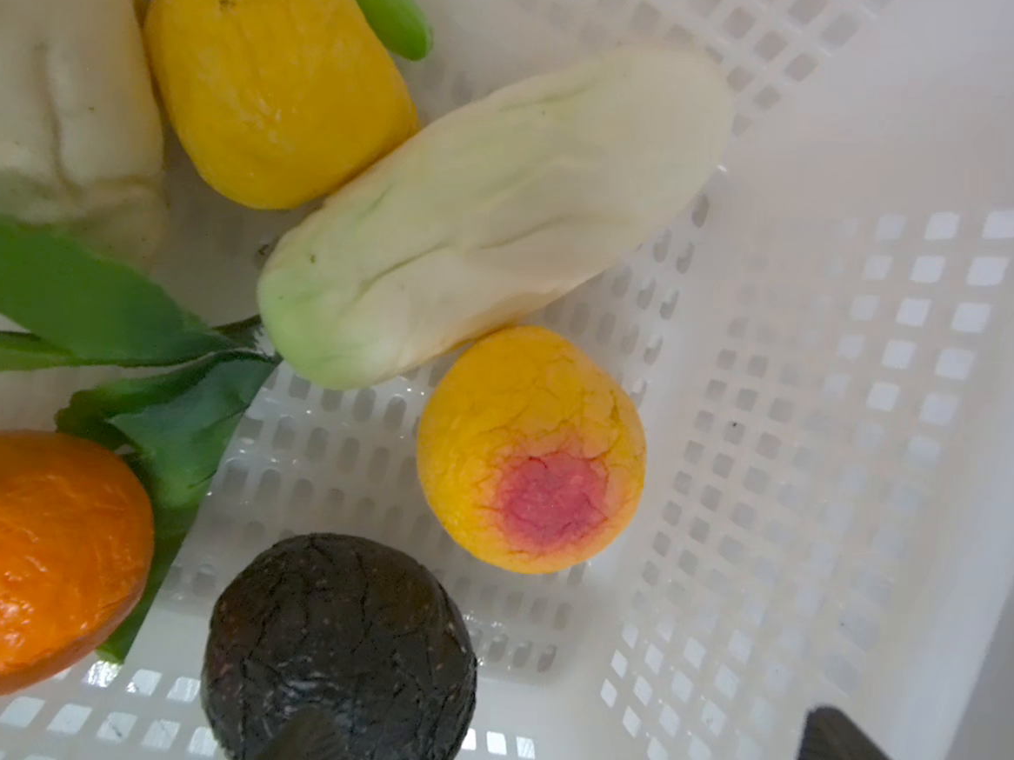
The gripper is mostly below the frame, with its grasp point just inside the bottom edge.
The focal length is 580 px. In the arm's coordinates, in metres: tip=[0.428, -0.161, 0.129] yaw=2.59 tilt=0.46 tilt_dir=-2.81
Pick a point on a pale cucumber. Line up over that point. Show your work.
Pale cucumber: at (490, 215)
Spot straight below the gripper: (469, 531)
Gap right in the picture ≈ 0.000 m
Gap up in the picture ≈ 0.090 m
Picture right, in the arm's axes = (cos(yaw), sin(yaw)) = (cos(2.59), sin(2.59)) = (-0.852, 0.524)
Picture up, in the arm's axes = (-sin(yaw), cos(yaw)) = (-0.524, -0.852)
Move = gap right × picture right + gap up × picture up = 0.000 × (-0.852, 0.524) + 0.090 × (-0.524, -0.852) = (-0.047, -0.077) m
New position = tip + move = (0.428, -0.161) + (-0.047, -0.077) = (0.381, -0.238) m
Distance to move = √((-0.047)² + (-0.077)²) = 0.090 m
Already lined up (within 0.02 m)? 0.090 ≥ 0.02, so no
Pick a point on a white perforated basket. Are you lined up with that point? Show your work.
White perforated basket: at (823, 432)
Spot straight below the gripper: (469, 531)
Gap right in the picture ≈ 0.089 m
Gap up in the picture ≈ 0.037 m
Picture right, in the arm's axes = (cos(yaw), sin(yaw)) = (cos(2.59), sin(2.59)) = (-0.852, 0.524)
Picture up, in the arm's axes = (-sin(yaw), cos(yaw)) = (-0.524, -0.852)
Move = gap right × picture right + gap up × picture up = 0.089 × (-0.852, 0.524) + 0.037 × (-0.524, -0.852) = (-0.095, 0.015) m
New position = tip + move = (0.428, -0.161) + (-0.095, 0.015) = (0.333, -0.146) m
Distance to move = √((-0.095)² + 0.015²) = 0.096 m
Lined up (within 0.02 m)? 0.096 ≥ 0.02, so no
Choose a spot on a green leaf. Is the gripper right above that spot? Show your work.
Green leaf: at (55, 297)
Spot straight below the gripper: (469, 531)
Gap right in the picture ≈ -0.086 m
Gap up in the picture ≈ 0.069 m
Picture right, in the arm's axes = (cos(yaw), sin(yaw)) = (cos(2.59), sin(2.59)) = (-0.852, 0.524)
Picture up, in the arm's axes = (-sin(yaw), cos(yaw)) = (-0.524, -0.852)
Move = gap right × picture right + gap up × picture up = -0.086 × (-0.852, 0.524) + 0.069 × (-0.524, -0.852) = (0.037, -0.104) m
New position = tip + move = (0.428, -0.161) + (0.037, -0.104) = (0.465, -0.265) m
Distance to move = √(0.037² + (-0.104)²) = 0.110 m
Lined up (within 0.02 m)? 0.110 ≥ 0.02, so no
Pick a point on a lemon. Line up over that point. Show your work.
Lemon: at (276, 71)
Spot straight below the gripper: (469, 531)
Gap right in the picture ≈ -0.046 m
Gap up in the picture ≈ 0.114 m
Picture right, in the arm's axes = (cos(yaw), sin(yaw)) = (cos(2.59), sin(2.59)) = (-0.852, 0.524)
Picture up, in the arm's axes = (-sin(yaw), cos(yaw)) = (-0.524, -0.852)
Move = gap right × picture right + gap up × picture up = -0.046 × (-0.852, 0.524) + 0.114 × (-0.524, -0.852) = (-0.021, -0.121) m
New position = tip + move = (0.428, -0.161) + (-0.021, -0.121) = (0.407, -0.282) m
Distance to move = √((-0.021)² + (-0.121)²) = 0.123 m
Already lined up (within 0.02 m)? 0.123 ≥ 0.02, so no
